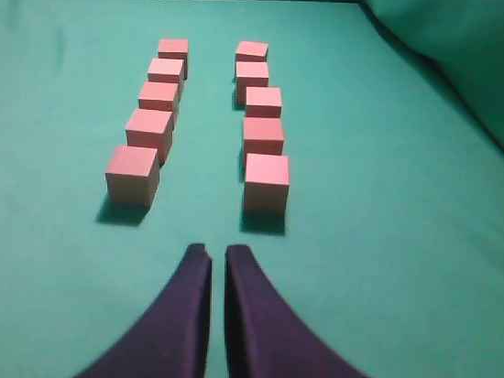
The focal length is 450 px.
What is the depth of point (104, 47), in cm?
51.2
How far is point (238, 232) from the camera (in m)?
0.293
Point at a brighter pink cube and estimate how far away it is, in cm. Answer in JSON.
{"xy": [250, 73], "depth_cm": 41.6}
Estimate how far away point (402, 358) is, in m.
0.228
